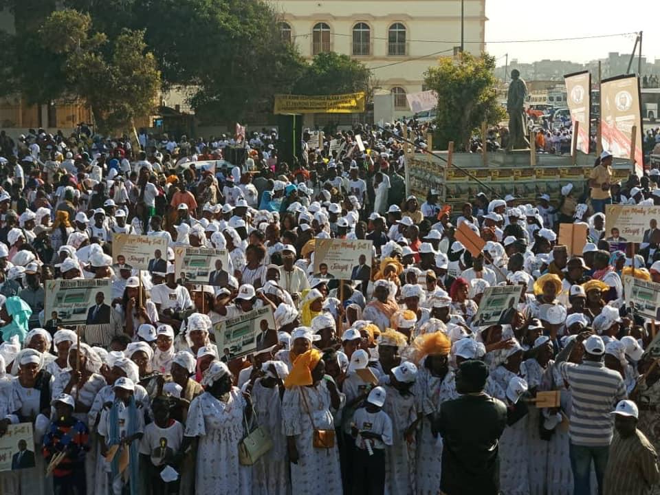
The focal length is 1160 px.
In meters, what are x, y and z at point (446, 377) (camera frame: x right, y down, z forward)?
(0.80, 0.89, 8.02)

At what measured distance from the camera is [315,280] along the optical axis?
11.4 m

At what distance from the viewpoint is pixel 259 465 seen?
810cm

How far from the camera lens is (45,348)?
8.34 m

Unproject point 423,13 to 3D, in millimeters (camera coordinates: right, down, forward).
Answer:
(5370, -13495, 67062)

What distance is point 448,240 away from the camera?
45.7 ft

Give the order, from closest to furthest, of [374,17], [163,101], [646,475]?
[646,475] → [163,101] → [374,17]

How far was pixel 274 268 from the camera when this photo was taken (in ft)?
36.0

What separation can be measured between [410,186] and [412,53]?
47174 millimetres

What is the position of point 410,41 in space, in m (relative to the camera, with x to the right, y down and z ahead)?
(4.67, -11.91, 67.31)

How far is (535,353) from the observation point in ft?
27.2

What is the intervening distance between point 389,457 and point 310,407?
2.51 ft

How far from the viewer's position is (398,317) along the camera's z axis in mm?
9328

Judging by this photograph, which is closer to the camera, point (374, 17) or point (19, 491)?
point (19, 491)

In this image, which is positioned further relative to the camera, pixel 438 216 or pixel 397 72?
pixel 397 72

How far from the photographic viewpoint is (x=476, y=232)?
12.2m

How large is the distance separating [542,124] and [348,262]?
39.9 metres

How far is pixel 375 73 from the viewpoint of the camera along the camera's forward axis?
219ft

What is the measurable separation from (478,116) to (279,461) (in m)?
22.1

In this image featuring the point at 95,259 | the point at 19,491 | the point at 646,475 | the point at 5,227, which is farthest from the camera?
the point at 5,227

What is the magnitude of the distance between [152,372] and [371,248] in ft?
11.0

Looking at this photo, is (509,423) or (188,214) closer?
(509,423)

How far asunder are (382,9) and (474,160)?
45.8 metres
